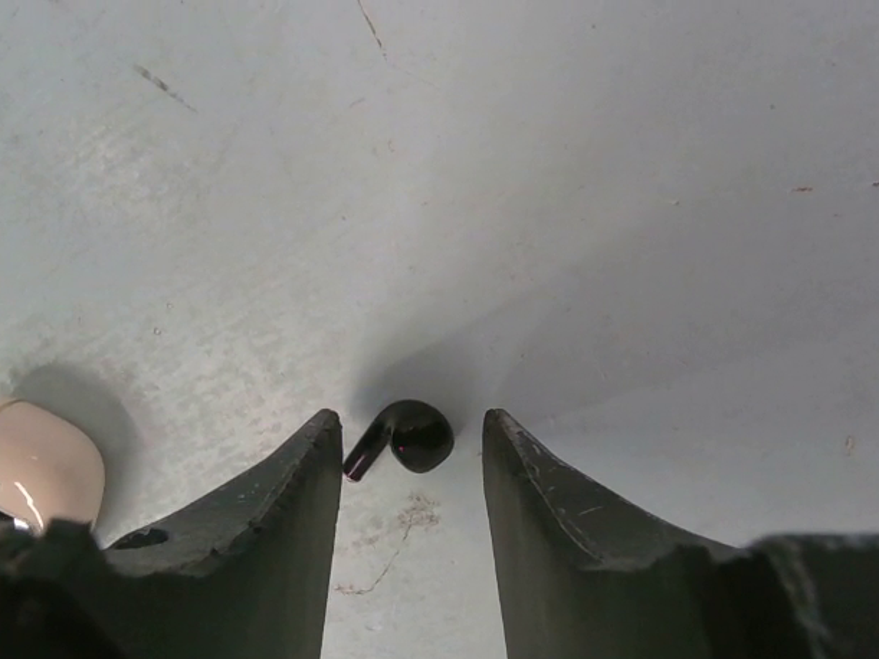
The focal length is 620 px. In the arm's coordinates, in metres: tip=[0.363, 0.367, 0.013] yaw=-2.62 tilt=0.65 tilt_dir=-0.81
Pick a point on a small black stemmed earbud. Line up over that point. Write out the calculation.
Small black stemmed earbud: at (409, 425)
Going straight down, the gripper lands at: (410, 417)
Gap right in the image ≈ 0.000 m
Gap up in the image ≈ -0.002 m
Image right, in the arm's axes = (cos(yaw), sin(yaw)) = (cos(-2.62), sin(-2.62)) = (-0.867, -0.498)
Image up, in the arm's axes = (-sin(yaw), cos(yaw)) = (0.498, -0.867)
Move = gap right × image right + gap up × image up = 0.000 × (-0.867, -0.498) + (-0.002) × (0.498, -0.867) = (-0.001, 0.002) m
New position = tip + move = (0.363, 0.367) + (-0.001, 0.002) = (0.362, 0.369) m
Length of the move = √((-0.001)² + 0.002²) = 0.002 m
Lined up before moving (within 0.02 m)? 0.002 < 0.02, so yes
